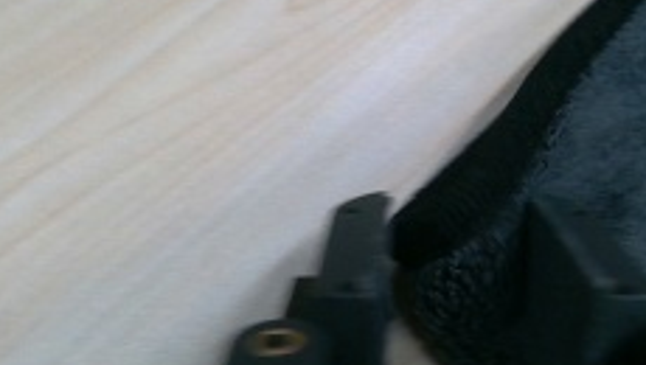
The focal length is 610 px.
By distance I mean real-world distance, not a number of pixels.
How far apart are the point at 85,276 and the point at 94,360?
1.6 cm

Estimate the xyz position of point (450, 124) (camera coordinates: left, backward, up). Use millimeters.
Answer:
(-28, -131, 12)

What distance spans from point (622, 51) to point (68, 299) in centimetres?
11.9

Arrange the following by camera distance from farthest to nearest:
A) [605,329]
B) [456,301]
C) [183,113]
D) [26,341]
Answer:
[183,113] → [26,341] → [456,301] → [605,329]

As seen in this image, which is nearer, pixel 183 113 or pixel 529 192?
pixel 529 192

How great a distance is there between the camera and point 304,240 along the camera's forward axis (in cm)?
12.0

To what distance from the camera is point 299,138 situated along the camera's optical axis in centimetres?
13.1

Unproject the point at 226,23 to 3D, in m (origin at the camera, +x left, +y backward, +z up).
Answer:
(0.022, -0.148, 0.037)

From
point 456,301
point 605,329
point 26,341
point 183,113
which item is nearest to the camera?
point 605,329

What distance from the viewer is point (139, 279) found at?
0.387 feet

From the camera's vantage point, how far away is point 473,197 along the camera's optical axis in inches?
3.82

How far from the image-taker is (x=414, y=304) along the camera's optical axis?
90 mm

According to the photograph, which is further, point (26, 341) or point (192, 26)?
point (192, 26)

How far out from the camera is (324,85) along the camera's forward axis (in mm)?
138

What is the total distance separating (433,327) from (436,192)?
23mm

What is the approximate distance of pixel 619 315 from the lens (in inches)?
2.71

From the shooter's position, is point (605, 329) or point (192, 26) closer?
point (605, 329)

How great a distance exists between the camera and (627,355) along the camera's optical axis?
2.71 inches

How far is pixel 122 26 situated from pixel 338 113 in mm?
56

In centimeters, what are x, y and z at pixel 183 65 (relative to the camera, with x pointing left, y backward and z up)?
(3.0, -14.3, 2.6)

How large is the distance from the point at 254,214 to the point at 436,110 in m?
0.04

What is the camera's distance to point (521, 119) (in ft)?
0.36

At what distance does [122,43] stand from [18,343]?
0.226ft
